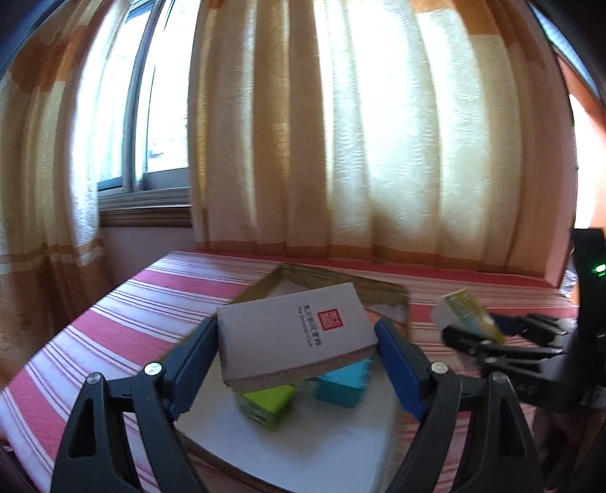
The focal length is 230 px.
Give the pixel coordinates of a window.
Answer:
(152, 114)

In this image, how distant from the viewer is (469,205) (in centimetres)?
41.3

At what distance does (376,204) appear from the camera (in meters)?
0.486

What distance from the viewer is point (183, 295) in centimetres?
34.9

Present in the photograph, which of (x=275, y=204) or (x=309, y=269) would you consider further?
(x=275, y=204)

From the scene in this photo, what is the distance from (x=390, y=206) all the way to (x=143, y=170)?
2.615ft

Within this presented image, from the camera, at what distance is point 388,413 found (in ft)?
0.534

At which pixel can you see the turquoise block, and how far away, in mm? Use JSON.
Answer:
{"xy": [343, 383], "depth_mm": 167}

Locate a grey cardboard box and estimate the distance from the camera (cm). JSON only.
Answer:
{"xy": [295, 334], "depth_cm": 10.8}

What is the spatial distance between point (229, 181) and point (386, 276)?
0.383m

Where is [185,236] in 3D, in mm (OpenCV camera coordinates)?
(-301, -63, 580)

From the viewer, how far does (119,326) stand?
251mm

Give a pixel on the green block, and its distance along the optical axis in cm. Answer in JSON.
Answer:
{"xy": [267, 404], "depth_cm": 14.4}

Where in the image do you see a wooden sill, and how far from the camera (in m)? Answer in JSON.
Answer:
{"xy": [148, 216], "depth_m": 0.579}

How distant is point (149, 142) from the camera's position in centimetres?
63.1

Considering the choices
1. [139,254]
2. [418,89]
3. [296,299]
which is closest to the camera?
[296,299]

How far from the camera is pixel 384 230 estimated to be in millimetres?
491

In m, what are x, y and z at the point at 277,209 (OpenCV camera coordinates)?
(-0.040, -0.105, 0.480)

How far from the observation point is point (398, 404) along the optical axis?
0.171 m

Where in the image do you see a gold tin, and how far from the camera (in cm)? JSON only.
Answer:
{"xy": [386, 294], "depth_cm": 31.3}

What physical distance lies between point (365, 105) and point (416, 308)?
0.402 m

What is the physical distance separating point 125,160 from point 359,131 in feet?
2.444

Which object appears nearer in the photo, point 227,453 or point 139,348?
point 227,453
